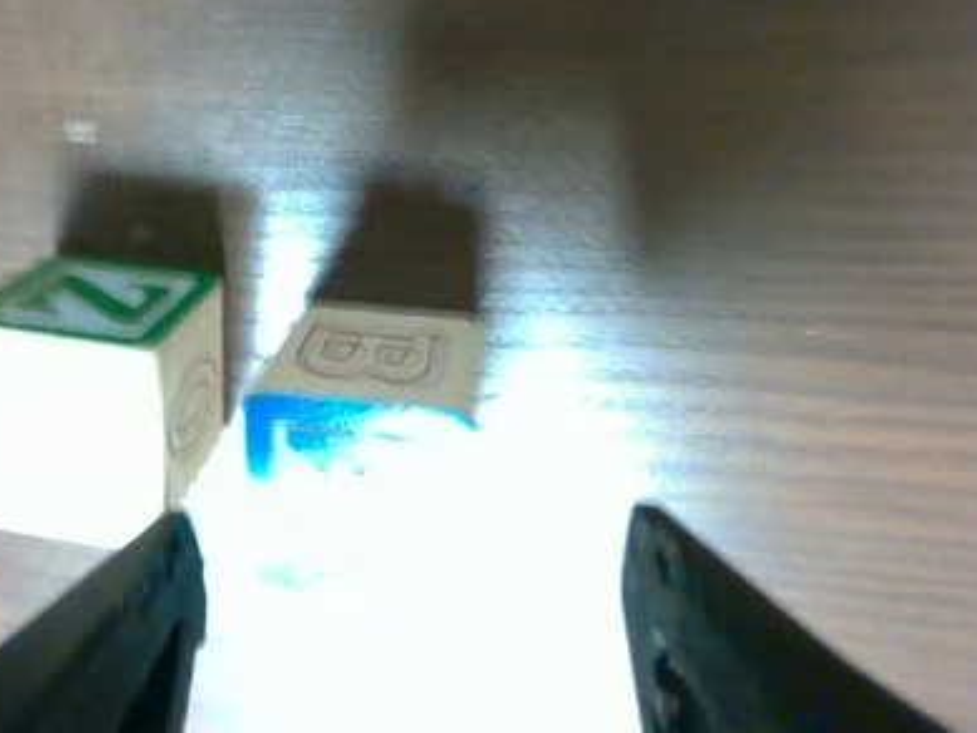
Q: For a straight-on approach to the block at (79, 357), what lateral and vertical repositioning does the gripper need first (m)? Leave out the unit. Use signs: + is left and down.
A: [+0.041, -0.019]
Q: how far do the fingers have to go forward to get to the block at (79, 357)
Give it in m. Leave out the unit.
A: 0.018
